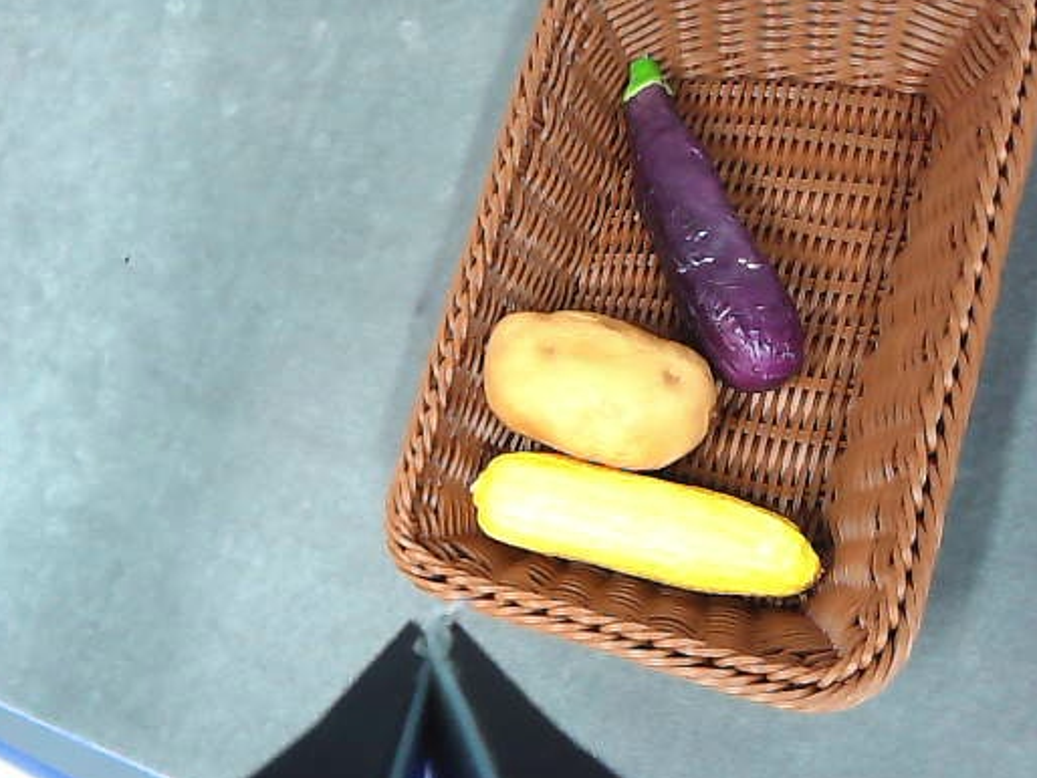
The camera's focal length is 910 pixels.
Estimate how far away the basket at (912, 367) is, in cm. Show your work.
Physical size ≈ 18.8 cm
Opposite edges: (469, 238), (981, 360)
Apparent size = √((981 − 469)² + (360 − 238)²) = 526 px
Distance from the camera = focal length × physical size / apparent size = 910 × 18.8 / 526 = 32.5 cm
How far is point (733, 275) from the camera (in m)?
0.347
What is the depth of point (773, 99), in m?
0.405
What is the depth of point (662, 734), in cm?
37.0
